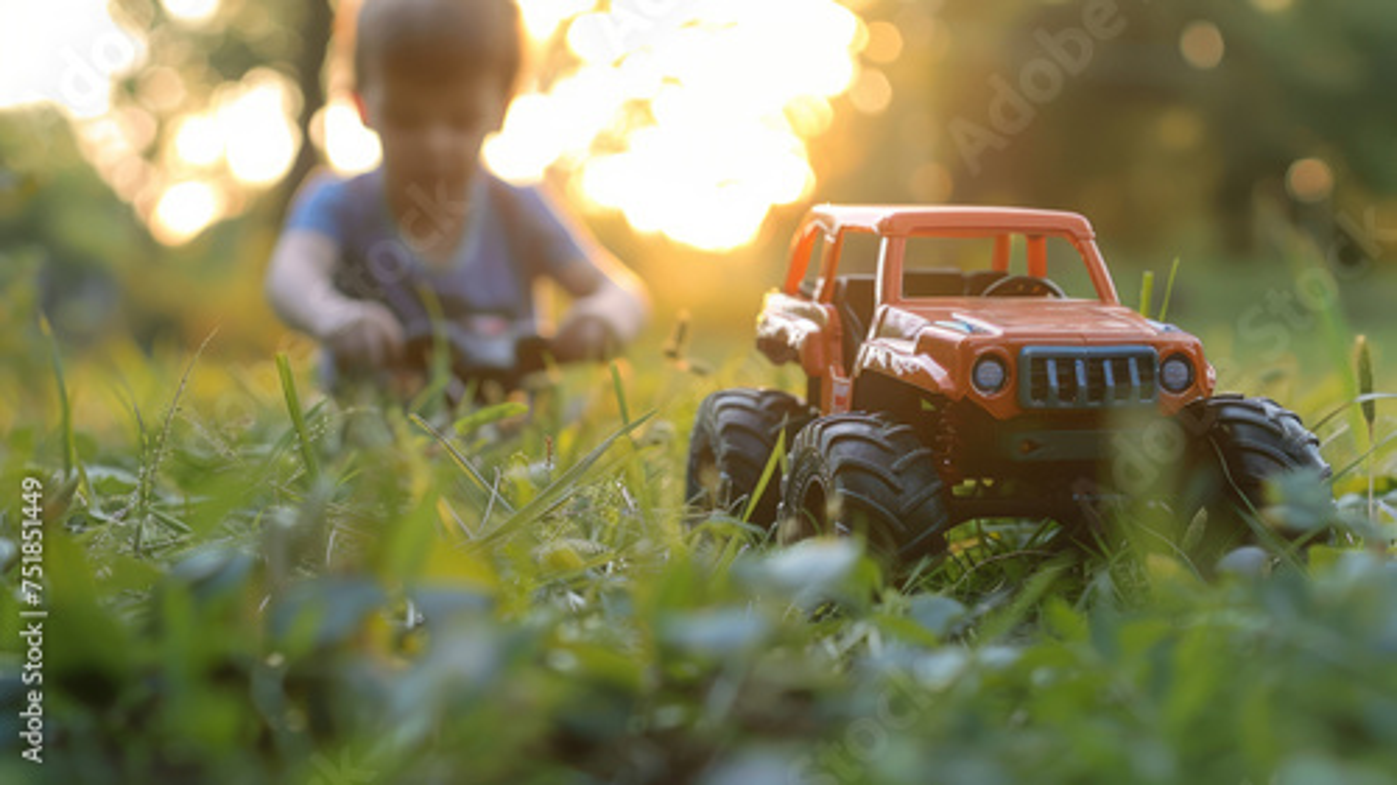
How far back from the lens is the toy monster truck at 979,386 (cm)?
74.7cm, roughly.
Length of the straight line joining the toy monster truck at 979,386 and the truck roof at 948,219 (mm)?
roughly 116mm
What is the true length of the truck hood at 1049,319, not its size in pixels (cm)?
Maybe 10.6cm.
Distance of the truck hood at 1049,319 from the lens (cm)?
Depth: 79.4cm.
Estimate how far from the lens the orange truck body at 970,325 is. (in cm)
Looks like 77.4cm.
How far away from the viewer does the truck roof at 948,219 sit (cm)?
Approximately 83.7cm.
